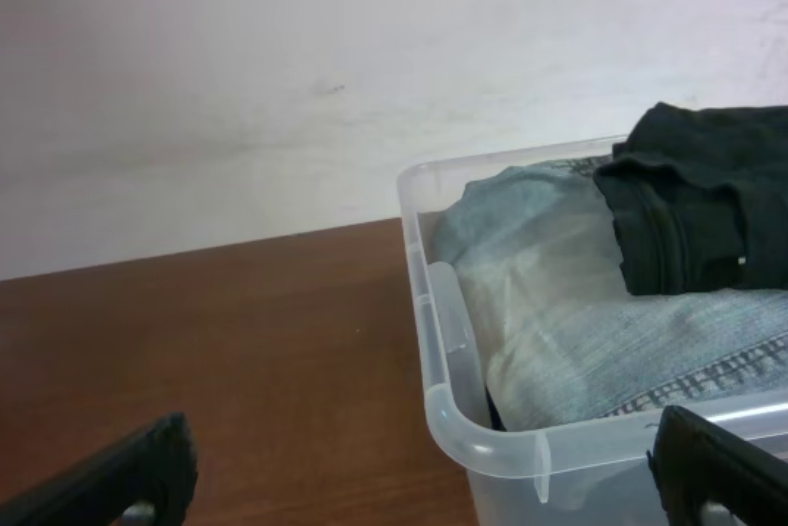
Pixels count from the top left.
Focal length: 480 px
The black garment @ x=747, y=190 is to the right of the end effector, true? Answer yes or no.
yes
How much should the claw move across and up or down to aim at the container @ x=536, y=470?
right: 0.032 meters, then down: 0.044 meters
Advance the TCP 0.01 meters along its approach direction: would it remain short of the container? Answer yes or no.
yes
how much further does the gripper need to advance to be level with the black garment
about 0.124 meters
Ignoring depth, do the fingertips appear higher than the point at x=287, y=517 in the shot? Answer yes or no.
yes
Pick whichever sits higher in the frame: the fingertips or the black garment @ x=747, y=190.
the black garment @ x=747, y=190
